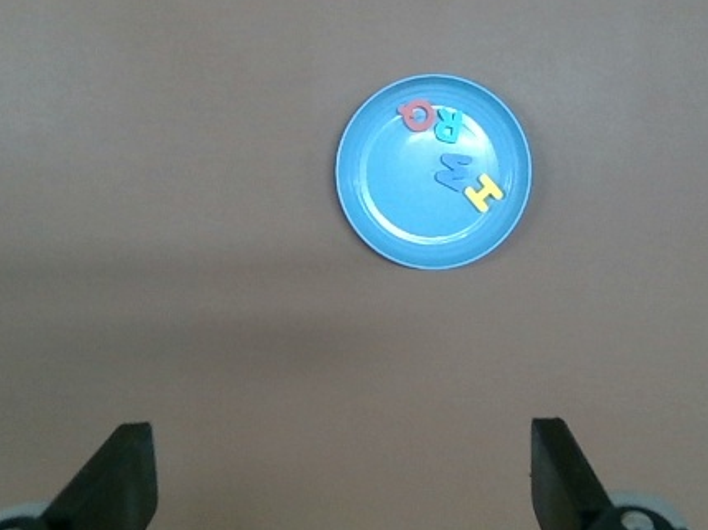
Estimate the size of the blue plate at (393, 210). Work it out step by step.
Actual span ≈ 20.1 cm
Opposite edges: (334, 172), (532, 172)
Apparent span = 532 - 334 = 198 px
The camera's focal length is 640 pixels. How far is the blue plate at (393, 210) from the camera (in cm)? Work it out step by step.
Distance from the camera = focal length × actual span / apparent span = 640 × 20.1 / 198 = 65.0 cm
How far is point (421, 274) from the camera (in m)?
0.676
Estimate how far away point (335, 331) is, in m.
0.682
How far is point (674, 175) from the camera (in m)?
0.663
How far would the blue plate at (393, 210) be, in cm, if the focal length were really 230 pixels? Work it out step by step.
Distance from the camera = focal length × actual span / apparent span = 230 × 20.1 / 198 = 23.3 cm
